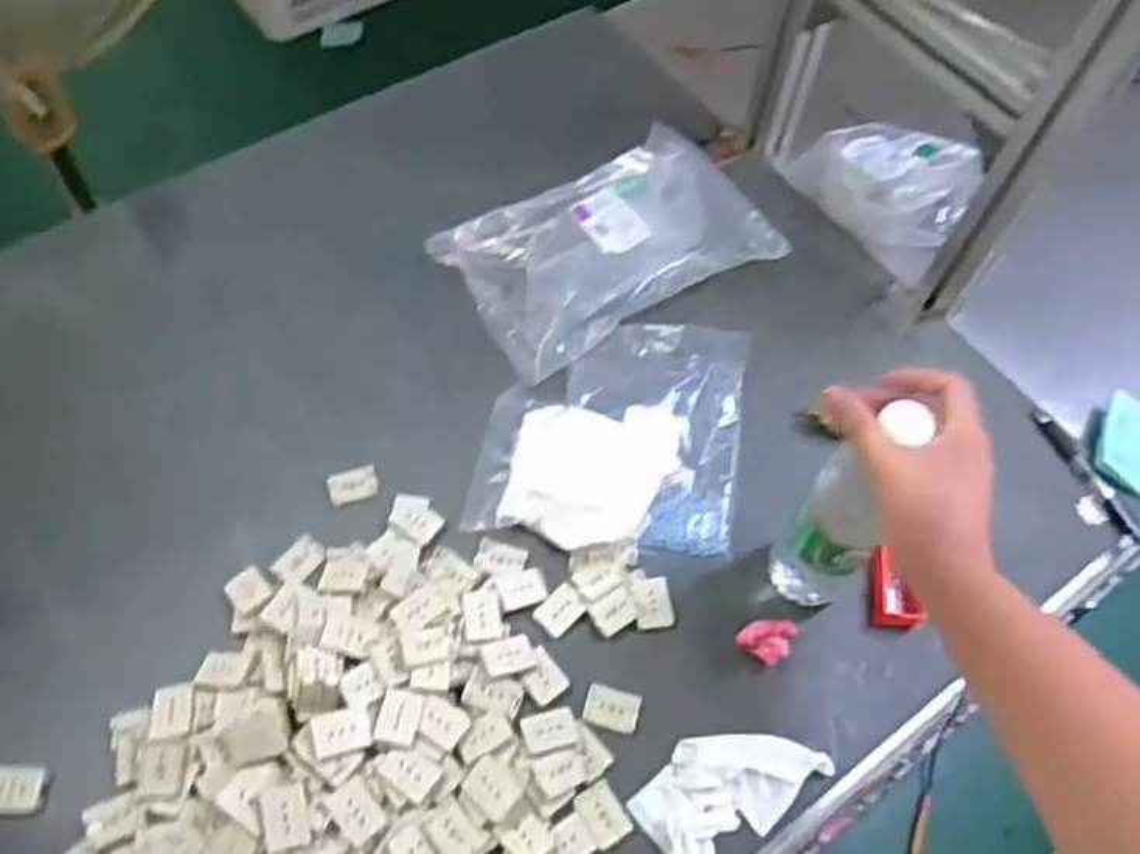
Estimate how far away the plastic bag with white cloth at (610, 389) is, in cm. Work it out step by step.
Edge pixels: (482, 440), (740, 440)
Physical size ≈ 21.2 cm
Apparent size = 740 - 482 = 258 px
Focal length ≈ 890 px
Depth = focal length · physical size / apparent size = 890 · 21.2 / 258 = 73.1 cm
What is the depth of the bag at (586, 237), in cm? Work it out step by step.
Edge pixels: (478, 314), (733, 182)
Physical size ≈ 26.2 cm
Apparent size = √((733 - 478)² + (314 - 182)²) = 287 px
Depth = focal length · physical size / apparent size = 890 · 26.2 / 287 = 81.2 cm
